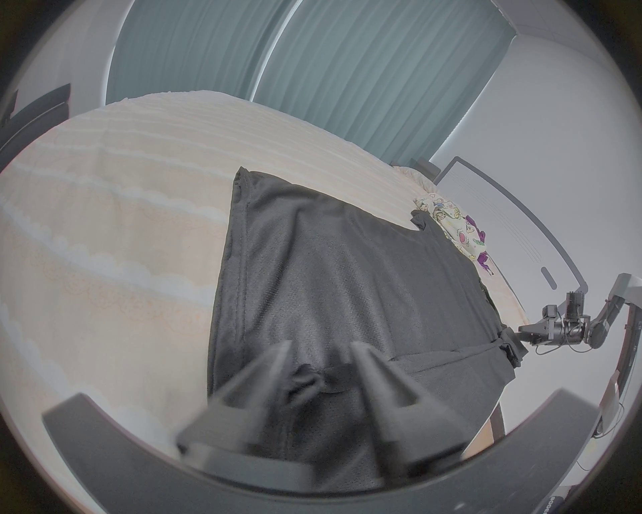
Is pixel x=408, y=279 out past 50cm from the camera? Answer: no
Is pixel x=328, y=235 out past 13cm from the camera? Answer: yes
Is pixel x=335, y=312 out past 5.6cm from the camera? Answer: yes
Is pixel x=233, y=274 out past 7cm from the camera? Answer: yes
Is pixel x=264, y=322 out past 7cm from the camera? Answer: yes
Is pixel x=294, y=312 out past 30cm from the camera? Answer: no
